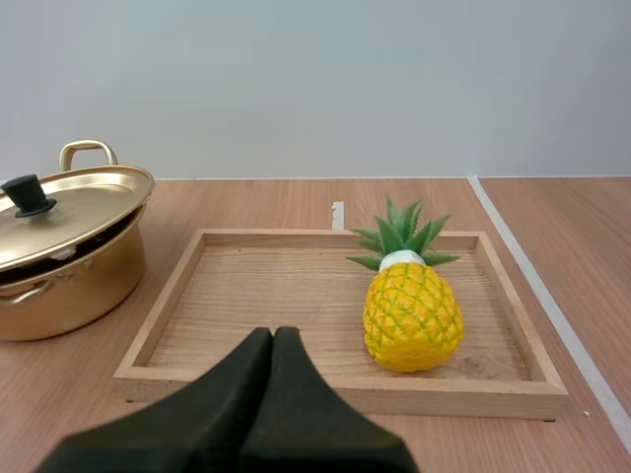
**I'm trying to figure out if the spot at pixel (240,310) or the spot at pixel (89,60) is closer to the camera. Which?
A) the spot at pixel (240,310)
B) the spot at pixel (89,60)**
A) the spot at pixel (240,310)

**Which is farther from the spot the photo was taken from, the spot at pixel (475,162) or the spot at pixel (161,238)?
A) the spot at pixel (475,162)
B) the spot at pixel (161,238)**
A) the spot at pixel (475,162)

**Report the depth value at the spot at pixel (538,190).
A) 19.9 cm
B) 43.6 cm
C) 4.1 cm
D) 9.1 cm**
B) 43.6 cm

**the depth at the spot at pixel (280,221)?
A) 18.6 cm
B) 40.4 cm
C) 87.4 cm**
B) 40.4 cm

